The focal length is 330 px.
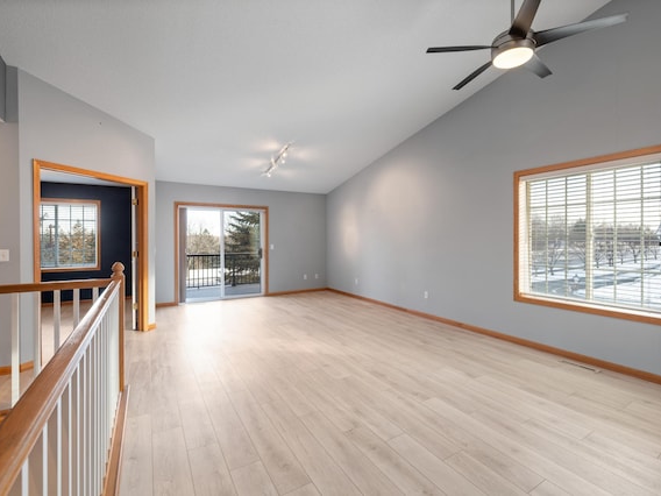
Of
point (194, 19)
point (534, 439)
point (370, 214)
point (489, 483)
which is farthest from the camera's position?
point (370, 214)

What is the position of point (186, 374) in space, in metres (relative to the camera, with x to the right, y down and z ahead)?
(-1.37, 1.21, 3.23)

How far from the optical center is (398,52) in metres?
3.46

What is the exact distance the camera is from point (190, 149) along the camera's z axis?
5222 mm

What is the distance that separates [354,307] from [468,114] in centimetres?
370

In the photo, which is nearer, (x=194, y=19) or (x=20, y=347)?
(x=194, y=19)

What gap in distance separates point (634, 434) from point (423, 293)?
333 cm

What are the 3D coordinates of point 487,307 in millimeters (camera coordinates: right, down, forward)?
(2114, 807, 4362)

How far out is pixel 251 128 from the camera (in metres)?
4.70

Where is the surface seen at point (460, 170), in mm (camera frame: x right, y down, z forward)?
(1889, -1120, 4712)

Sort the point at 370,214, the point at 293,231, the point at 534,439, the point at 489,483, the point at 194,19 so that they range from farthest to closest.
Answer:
the point at 293,231 > the point at 370,214 > the point at 194,19 > the point at 534,439 > the point at 489,483

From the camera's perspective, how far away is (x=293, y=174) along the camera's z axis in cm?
670

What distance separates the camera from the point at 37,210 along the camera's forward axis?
3.36m

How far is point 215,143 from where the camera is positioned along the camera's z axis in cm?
510

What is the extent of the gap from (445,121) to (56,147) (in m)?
4.83

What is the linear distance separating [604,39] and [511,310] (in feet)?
9.98

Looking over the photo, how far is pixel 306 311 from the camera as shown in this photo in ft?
19.4

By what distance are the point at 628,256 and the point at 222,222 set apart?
6633 millimetres

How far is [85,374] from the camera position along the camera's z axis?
1.34 metres

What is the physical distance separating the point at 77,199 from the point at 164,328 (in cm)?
399

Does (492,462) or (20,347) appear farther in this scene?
(20,347)

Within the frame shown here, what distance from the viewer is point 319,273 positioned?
8.21 m
